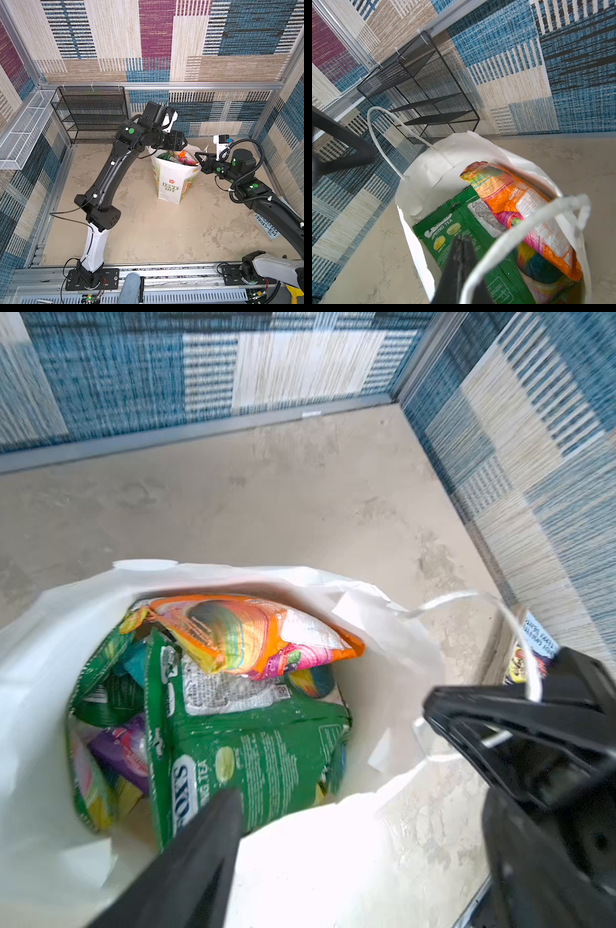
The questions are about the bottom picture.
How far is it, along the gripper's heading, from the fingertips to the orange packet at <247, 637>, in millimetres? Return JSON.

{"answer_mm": 123}

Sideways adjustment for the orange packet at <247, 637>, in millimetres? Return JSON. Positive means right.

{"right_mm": -66}

